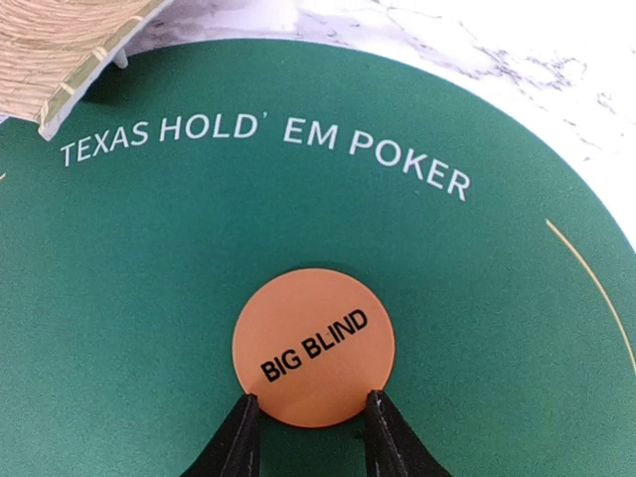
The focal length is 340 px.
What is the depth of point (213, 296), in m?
0.104
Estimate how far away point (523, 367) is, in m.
0.101
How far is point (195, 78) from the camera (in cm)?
12.7
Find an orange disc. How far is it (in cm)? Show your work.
Location: (314, 342)
Endpoints: (257, 291), (365, 399)
Apparent size = √((365 − 257)² + (399 − 291)²) = 153 px
Physical size ≈ 4.6 cm
Depth = focal length × physical size ÷ apparent size = 340 × 4.6 ÷ 153 = 10.2 cm
